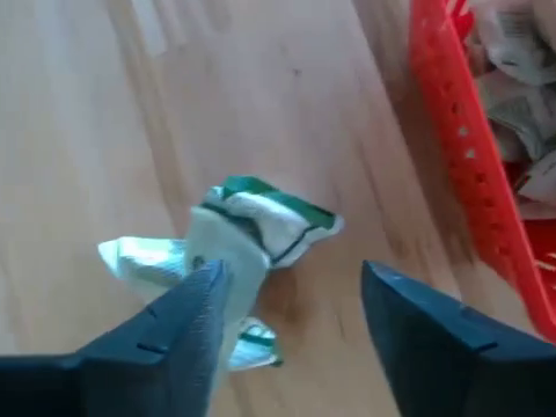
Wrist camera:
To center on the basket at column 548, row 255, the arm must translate right.
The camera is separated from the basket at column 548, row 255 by 121 millimetres.
